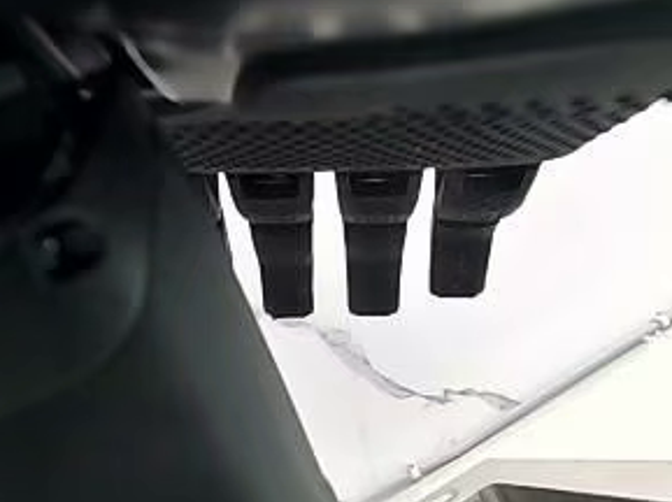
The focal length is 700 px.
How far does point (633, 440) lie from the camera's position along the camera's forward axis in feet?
1.537

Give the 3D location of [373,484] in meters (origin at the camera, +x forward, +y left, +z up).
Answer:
(0.475, -0.026, -0.164)

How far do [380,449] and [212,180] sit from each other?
40.9cm

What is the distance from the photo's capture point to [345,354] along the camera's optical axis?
0.499m

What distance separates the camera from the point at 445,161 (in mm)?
89

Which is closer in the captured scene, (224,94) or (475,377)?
(224,94)

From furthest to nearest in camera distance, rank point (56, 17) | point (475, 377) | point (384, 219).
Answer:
point (475, 377) → point (384, 219) → point (56, 17)

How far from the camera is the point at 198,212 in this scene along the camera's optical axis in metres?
0.062

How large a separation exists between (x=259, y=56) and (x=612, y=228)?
20.92 inches

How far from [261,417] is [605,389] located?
483 mm

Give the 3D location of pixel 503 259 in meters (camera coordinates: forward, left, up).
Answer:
(0.528, -0.124, -0.007)

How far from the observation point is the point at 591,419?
18.92 inches

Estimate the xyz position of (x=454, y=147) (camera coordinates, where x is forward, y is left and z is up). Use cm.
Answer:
(8.3, -1.4, 1.1)

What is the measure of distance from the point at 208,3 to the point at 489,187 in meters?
0.080

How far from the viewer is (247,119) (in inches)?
2.76

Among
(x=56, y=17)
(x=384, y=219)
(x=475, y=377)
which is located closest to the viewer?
(x=56, y=17)

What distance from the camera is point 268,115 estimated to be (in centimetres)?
6.6

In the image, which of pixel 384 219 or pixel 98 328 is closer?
pixel 98 328

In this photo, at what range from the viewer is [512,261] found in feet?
1.734

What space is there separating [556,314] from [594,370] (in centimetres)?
4.9

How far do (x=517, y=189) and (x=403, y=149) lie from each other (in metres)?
0.046

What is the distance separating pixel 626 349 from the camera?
0.518 m
